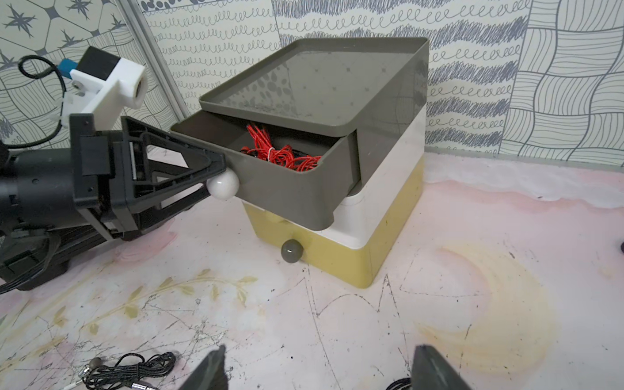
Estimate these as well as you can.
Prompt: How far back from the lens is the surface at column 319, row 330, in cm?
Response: 34.5 centimeters

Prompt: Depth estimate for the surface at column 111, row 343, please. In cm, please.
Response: 39.0 centimeters

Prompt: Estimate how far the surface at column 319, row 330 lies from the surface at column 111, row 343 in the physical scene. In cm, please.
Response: 27.4 centimeters

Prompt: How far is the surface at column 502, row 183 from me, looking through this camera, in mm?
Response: 451 millimeters

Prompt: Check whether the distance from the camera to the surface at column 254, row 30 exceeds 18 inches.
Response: yes

